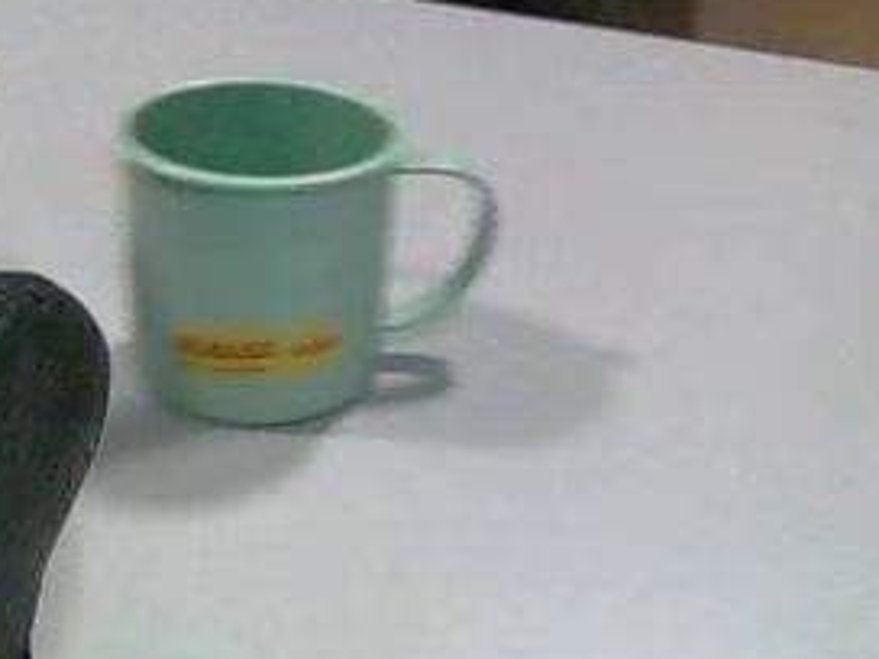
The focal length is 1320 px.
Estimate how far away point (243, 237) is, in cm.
34.7
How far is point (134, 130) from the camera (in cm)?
36.5
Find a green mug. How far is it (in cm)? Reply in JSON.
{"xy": [266, 256], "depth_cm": 35.0}
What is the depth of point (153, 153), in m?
0.375
